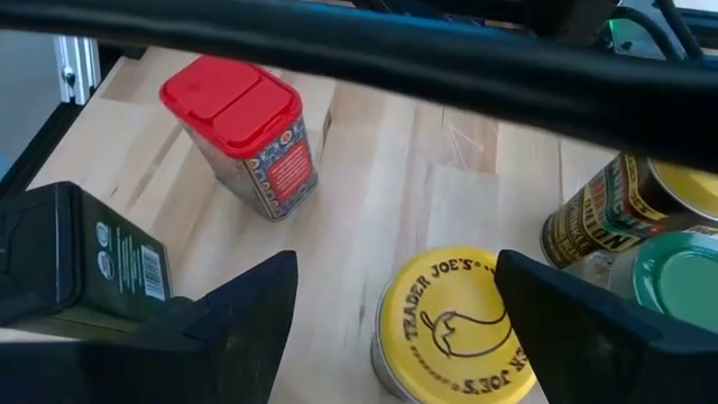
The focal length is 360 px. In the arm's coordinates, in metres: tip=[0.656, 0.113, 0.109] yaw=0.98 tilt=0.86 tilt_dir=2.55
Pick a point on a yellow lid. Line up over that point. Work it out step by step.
Yellow lid: pixel (691, 184)
Spot straight below the gripper: (382, 329)
Gap right in the picture: about 0.109 m
Gap up in the picture: about 0.033 m
Picture right, in the arm's axes = (cos(yaw), sin(yaw)) = (cos(0.98), sin(0.98)) = (0.557, 0.830)
Picture up, in the arm's axes = (-sin(yaw), cos(yaw)) = (-0.830, 0.557)
Move = gap right * picture right + gap up * picture up = 0.109 * (0.557, 0.830) + 0.033 * (-0.830, 0.557) = (0.033, 0.109) m
Target = tip + move = (0.656, 0.113) + (0.033, 0.109) = (0.689, 0.222) m
Distance to move = sqrt(0.033^2 + 0.109^2) = 0.114 m
Lined up to begin with (within 0.02 m)? 0.114 >= 0.02, so no
